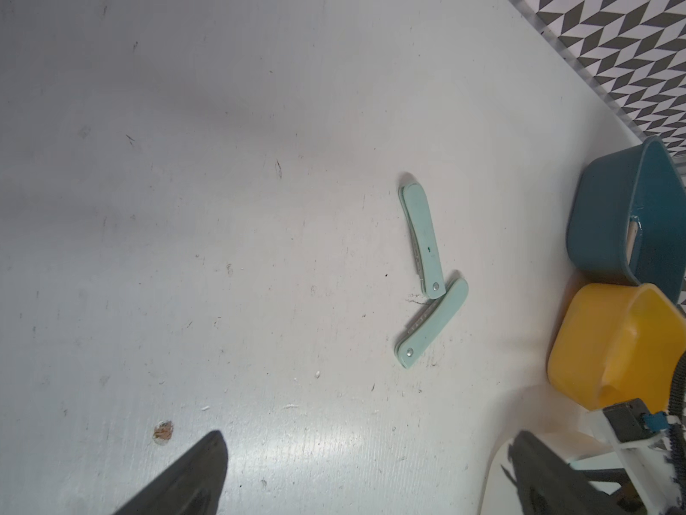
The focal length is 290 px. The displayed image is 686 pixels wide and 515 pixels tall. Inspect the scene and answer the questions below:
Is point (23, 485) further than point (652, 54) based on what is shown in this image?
No

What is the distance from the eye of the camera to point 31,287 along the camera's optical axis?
146 millimetres

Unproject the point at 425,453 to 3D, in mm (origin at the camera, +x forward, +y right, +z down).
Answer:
(272, 83, 183)

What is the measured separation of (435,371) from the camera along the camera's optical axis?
0.900 ft

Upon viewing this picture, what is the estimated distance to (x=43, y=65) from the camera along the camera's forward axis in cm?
14.9

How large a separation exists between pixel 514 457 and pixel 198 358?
0.560 feet

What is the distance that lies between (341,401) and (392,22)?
0.288m

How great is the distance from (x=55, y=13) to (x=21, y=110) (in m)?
0.046

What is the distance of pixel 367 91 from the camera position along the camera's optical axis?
23.1cm

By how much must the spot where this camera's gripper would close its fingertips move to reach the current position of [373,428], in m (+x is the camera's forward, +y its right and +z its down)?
(0.151, 0.022, 0.083)

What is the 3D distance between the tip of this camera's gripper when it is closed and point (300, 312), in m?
0.124

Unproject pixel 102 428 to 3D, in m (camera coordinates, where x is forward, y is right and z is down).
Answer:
(0.157, -0.131, 0.087)

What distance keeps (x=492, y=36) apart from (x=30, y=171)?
1.225ft

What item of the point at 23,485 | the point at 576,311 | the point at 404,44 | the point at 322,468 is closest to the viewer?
the point at 23,485

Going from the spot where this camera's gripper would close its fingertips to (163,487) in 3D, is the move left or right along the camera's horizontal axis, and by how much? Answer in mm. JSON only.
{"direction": "left", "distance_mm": 47}

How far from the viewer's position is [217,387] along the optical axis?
0.602ft

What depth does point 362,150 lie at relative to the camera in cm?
23.1

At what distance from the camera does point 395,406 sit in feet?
0.827

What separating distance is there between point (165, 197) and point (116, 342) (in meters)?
0.079

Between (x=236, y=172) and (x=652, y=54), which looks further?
(x=652, y=54)

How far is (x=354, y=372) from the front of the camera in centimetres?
23.2

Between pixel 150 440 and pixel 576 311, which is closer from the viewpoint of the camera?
pixel 150 440

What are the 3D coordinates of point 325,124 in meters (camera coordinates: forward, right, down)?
(0.215, -0.011, -0.089)

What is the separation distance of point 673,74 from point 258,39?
53.4 cm

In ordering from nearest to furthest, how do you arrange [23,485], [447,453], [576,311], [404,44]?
[23,485], [404,44], [447,453], [576,311]

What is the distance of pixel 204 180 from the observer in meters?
0.179

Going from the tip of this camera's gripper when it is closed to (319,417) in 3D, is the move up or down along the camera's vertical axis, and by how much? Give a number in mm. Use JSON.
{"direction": "down", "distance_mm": 61}
